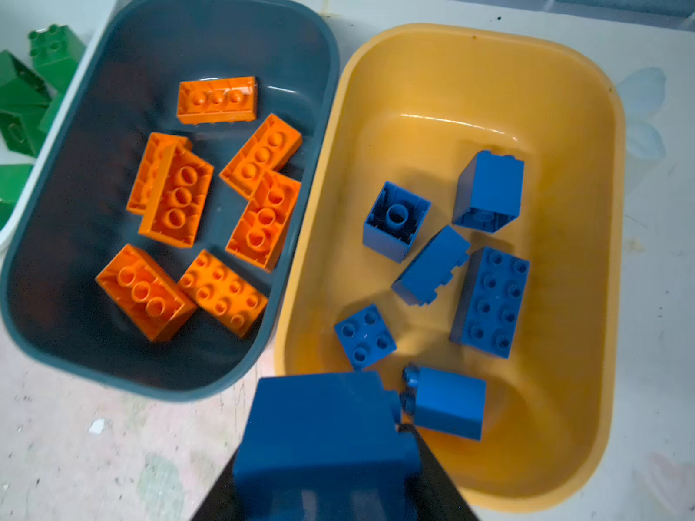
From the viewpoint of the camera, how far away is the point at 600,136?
18.9 centimetres

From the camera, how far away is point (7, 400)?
0.201 m

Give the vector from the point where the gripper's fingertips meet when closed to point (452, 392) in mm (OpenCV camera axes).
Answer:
(69, 19, 83)

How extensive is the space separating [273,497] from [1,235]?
0.223m

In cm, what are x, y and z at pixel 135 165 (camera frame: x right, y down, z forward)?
(-17.3, -7.2, 22.9)

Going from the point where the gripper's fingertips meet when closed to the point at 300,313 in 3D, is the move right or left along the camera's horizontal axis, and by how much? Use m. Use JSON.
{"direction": "left", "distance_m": 0.021}

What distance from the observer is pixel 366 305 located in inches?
8.55

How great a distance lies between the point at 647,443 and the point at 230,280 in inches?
11.85

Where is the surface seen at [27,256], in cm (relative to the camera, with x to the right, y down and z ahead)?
(-19.4, -0.2, 16.4)

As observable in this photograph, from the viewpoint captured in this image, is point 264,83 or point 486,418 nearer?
point 486,418

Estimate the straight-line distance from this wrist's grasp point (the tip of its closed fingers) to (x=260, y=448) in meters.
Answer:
0.033

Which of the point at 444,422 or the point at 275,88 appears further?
the point at 275,88

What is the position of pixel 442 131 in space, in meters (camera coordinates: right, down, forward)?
(0.075, -0.097, 0.248)

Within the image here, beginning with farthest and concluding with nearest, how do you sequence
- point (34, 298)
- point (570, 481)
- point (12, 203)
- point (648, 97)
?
point (648, 97)
point (12, 203)
point (34, 298)
point (570, 481)

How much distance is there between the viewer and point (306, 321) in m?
0.187

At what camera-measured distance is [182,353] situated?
0.199m

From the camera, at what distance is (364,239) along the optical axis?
0.210 m

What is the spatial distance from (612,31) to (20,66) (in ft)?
1.666

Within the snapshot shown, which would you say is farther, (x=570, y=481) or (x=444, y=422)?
(x=444, y=422)

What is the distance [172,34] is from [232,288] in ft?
0.614

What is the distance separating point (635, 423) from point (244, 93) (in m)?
0.366

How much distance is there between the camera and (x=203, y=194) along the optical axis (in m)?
0.223

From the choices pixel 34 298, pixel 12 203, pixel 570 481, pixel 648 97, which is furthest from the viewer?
pixel 648 97

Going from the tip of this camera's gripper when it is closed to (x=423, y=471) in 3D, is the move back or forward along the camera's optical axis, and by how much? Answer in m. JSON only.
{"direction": "back", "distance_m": 0.022}

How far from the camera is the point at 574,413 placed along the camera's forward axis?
0.520ft

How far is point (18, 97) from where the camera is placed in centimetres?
23.0

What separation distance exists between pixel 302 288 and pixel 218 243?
100 millimetres
